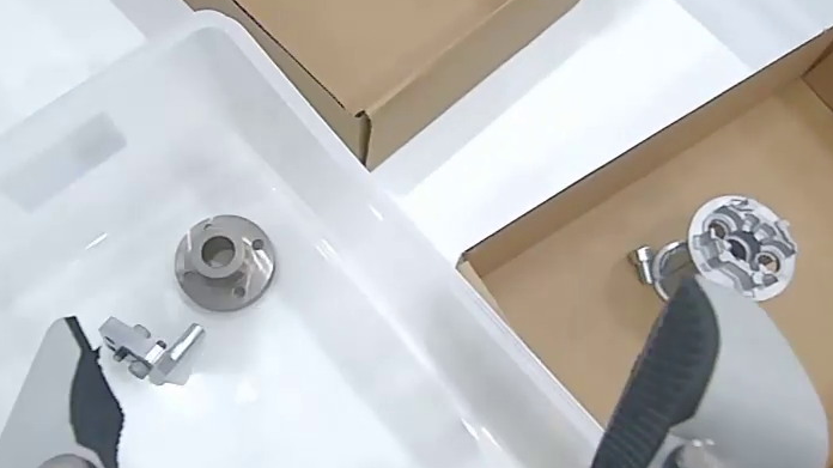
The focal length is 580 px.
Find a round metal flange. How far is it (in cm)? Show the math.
Position in the image: (225, 257)
Edge pixels: (175, 263), (275, 263)
Size in pixels = 275 - 175 = 100 px
Real size ≈ 5.6 cm
Depth = focal length × real size / size in pixels = 580 × 5.6 / 100 = 32.5 cm
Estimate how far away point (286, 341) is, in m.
0.32
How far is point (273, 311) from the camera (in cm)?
32.7
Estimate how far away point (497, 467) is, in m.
0.31
